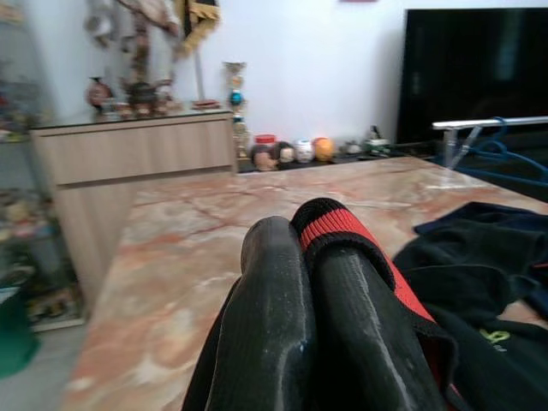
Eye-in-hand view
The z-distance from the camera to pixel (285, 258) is 70 mm.
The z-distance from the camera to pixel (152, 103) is 1032 mm.
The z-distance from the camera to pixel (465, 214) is 597 mm.
